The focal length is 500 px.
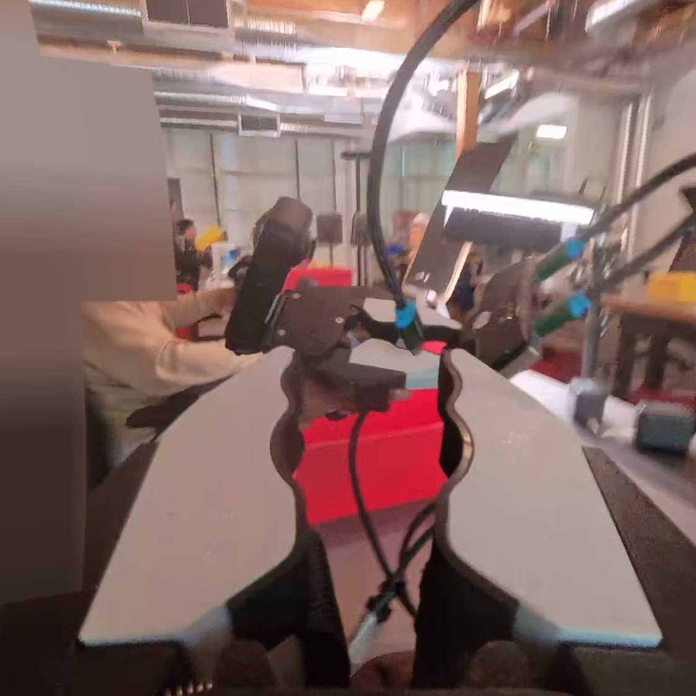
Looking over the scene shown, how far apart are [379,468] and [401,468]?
2.9cm

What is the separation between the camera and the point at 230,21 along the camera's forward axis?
429.8 cm

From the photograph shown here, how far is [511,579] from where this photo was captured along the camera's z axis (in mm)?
65

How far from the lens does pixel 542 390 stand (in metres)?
1.013

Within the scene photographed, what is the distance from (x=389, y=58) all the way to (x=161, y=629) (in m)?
5.553

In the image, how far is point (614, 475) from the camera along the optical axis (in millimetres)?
83

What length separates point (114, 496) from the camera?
3.21 inches

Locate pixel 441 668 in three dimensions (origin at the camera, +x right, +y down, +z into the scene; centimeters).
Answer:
(6.8, 23.1, 33.5)

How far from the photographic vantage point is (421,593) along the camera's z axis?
1.391 ft

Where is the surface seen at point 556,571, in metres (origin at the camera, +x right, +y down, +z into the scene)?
(0.029, 0.032, 0.066)

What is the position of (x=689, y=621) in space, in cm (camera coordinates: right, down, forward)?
(4.4, 3.6, 5.9)

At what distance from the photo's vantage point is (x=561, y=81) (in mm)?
5080

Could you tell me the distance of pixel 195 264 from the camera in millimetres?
3405

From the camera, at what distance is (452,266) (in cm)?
133.4
